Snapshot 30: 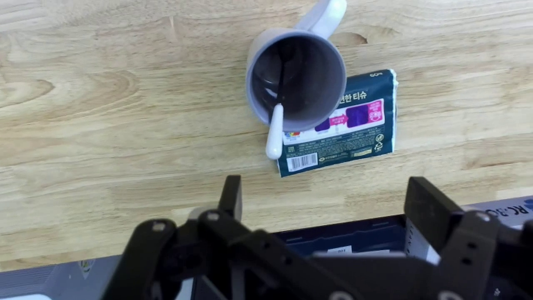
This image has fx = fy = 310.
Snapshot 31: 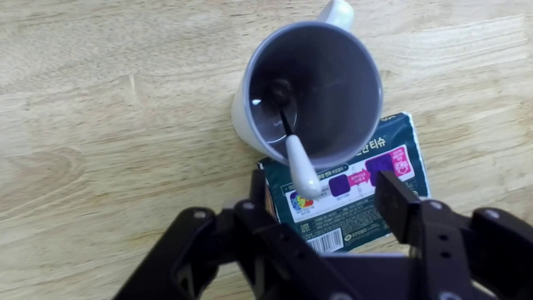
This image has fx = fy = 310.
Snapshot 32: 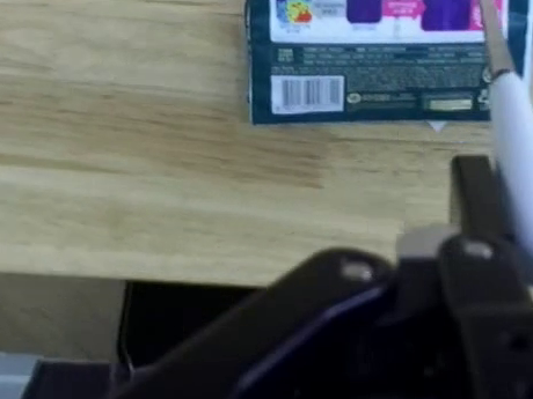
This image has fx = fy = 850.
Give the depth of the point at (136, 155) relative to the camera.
I'd say 51.8 cm.
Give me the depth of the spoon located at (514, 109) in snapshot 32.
The spoon located at (514, 109) in snapshot 32 sits about 16.8 cm away.
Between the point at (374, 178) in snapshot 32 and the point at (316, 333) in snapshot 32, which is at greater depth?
It's the point at (374, 178) in snapshot 32.
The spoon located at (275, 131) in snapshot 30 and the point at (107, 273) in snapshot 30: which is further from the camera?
The point at (107, 273) in snapshot 30 is farther.
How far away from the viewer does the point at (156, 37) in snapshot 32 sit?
I'd estimate 48.8 cm.
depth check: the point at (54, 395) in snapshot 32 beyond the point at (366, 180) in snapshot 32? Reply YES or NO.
YES
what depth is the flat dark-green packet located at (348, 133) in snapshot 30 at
Estimated at 38.6 cm.
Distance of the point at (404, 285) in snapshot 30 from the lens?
8.4 cm from the camera.
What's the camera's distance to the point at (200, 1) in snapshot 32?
I'd estimate 47.9 cm.
